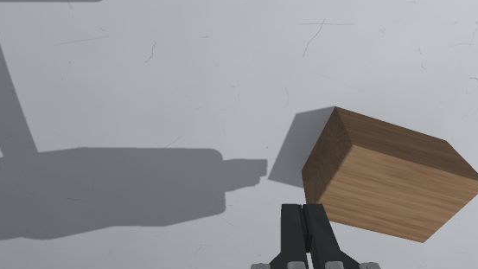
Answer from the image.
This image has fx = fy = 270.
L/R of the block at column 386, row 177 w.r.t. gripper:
right
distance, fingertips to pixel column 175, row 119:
98 millimeters
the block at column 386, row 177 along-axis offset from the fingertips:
6 millimeters
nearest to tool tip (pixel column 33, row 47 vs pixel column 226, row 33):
pixel column 226, row 33
